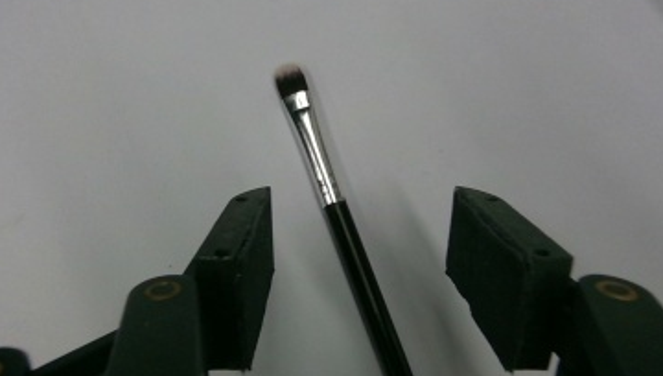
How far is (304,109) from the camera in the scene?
0.135m

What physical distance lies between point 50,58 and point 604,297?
0.176m

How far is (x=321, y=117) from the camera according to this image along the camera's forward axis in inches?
5.37

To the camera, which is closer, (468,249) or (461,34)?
(468,249)

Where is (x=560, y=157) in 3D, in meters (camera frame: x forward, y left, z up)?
(0.133, -0.076, 0.010)

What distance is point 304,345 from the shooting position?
11.6 centimetres

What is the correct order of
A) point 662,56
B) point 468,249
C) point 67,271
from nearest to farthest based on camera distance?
point 468,249 < point 67,271 < point 662,56

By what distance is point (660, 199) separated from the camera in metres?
0.130

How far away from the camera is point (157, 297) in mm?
62

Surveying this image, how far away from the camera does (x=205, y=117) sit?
0.136 m

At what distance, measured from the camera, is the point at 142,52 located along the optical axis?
0.142 metres

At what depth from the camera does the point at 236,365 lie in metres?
0.071

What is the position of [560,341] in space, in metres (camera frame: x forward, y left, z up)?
(0.069, -0.040, -0.027)

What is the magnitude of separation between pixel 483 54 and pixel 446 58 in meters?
0.013

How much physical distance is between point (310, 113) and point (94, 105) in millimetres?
75

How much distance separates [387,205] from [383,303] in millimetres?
30

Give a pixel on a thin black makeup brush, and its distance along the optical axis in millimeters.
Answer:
(343, 229), 123 millimeters
